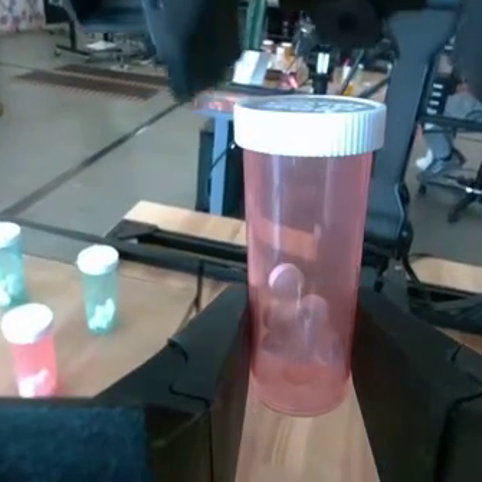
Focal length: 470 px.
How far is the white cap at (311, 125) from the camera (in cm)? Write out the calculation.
Actual size: about 2.7 cm
Opposite edges: (235, 125), (384, 125)
Apparent size = 384 - 235 = 149 px
Depth = focal length * actual size / apparent size = 470 * 2.7 / 149 = 8.5 cm
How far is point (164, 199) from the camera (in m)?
2.730
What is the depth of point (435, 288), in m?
0.660
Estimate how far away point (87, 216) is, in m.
2.475
